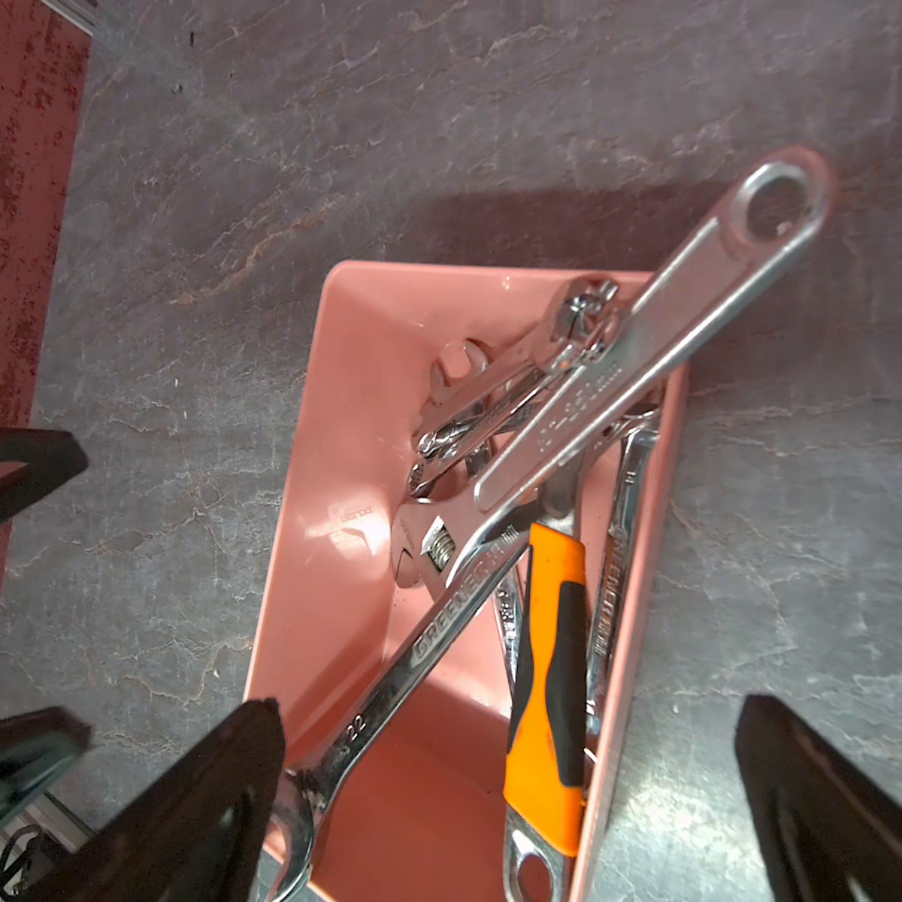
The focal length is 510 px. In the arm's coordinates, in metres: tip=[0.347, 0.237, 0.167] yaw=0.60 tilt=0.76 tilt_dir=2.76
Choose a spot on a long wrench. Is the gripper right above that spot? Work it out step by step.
Long wrench: pixel (437, 632)
Going straight down, the gripper lands at: (610, 650)
Offset right in the image ≈ -0.086 m
Offset up in the image ≈ -0.009 m, ignoring height (the point only appears above the landing spot because of the viewpoint)
Image right, in the arm's axes = (cos(yaw), sin(yaw)) = (cos(0.60), sin(0.60)) = (0.825, 0.565)
Image up, in the arm's axes = (-sin(yaw), cos(yaw)) = (-0.565, 0.825)
Move = offset right · image right + offset up · image up = -0.086 · (0.825, 0.565) + (-0.009) · (-0.565, 0.825) = (-0.066, -0.056) m
Target = tip + move = (0.347, 0.237) + (-0.066, -0.056) = (0.281, 0.181) m
Length of the move = √((-0.066)² + (-0.056)²) = 0.087 m
Lined up (within 0.02 m)? 0.087 ≥ 0.02, so no
